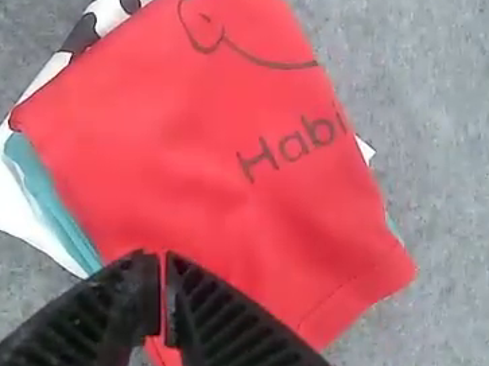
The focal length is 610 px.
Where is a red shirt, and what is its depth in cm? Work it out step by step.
Pixel: (194, 137)
Edges: (123, 24), (336, 337)
Apparent size = sqrt((336 - 123)^2 + (337 - 24)^2) = 379 px
Actual size: about 17.8 cm
Depth = focal length * actual size / apparent size = 610 * 17.8 / 379 = 28.6 cm
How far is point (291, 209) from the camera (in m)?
0.29
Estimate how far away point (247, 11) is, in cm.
27.5
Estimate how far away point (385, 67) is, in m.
0.36
